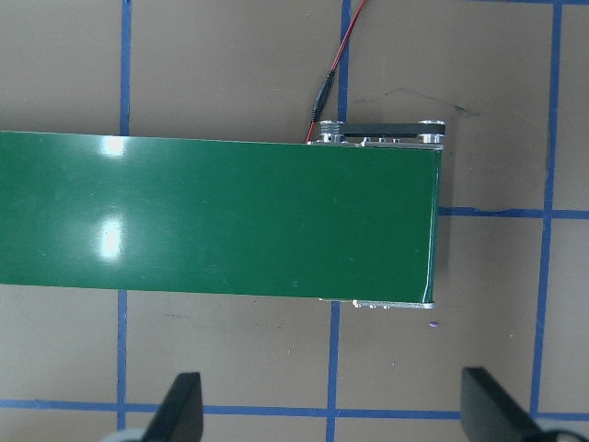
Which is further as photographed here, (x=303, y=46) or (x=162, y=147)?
(x=303, y=46)

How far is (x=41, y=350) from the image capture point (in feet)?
1.610

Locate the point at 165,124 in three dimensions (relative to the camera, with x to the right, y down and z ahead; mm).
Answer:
(-148, -107, 475)

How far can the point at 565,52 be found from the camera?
47.4cm

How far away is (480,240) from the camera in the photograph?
486mm

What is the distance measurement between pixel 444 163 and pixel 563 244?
0.167 metres

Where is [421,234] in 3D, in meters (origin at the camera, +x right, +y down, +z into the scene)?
(0.120, 0.014, 0.416)

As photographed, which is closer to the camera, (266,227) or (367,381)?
(266,227)

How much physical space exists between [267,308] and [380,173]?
20.1 cm

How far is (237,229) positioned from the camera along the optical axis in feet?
1.363

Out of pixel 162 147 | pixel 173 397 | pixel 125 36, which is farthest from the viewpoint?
pixel 125 36

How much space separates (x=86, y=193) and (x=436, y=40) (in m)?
0.404

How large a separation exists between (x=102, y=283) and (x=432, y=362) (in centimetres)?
37.0

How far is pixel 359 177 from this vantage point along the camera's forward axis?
0.413 metres

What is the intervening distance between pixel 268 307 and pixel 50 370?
0.868 feet

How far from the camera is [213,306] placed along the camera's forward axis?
0.489 metres

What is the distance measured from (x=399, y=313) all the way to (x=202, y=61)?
1.185 ft

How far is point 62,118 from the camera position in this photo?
47.4 centimetres

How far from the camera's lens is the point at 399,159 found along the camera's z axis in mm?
411

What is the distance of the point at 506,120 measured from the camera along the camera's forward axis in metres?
0.478

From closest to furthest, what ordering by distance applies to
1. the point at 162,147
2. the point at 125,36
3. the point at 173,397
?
1. the point at 173,397
2. the point at 162,147
3. the point at 125,36

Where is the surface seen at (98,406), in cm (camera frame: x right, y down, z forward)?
(-23.3, 21.7, 49.6)

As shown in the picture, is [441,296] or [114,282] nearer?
[114,282]
